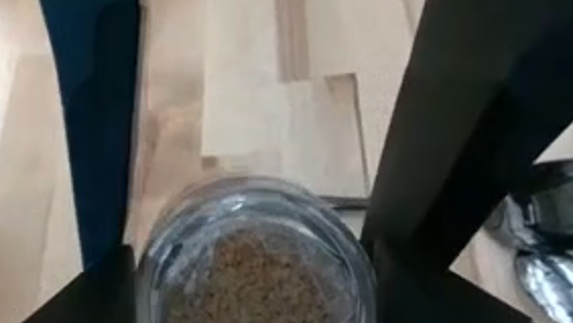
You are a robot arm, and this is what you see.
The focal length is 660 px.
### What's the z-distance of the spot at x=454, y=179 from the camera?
11.0 centimetres.

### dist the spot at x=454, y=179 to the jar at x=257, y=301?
3.8 centimetres.

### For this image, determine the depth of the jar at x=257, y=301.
9.7 centimetres.

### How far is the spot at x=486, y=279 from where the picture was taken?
31.0 centimetres.

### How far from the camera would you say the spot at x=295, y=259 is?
9.9 centimetres.

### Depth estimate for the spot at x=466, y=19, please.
12.1 centimetres.

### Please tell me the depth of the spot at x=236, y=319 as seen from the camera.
9.7 centimetres.

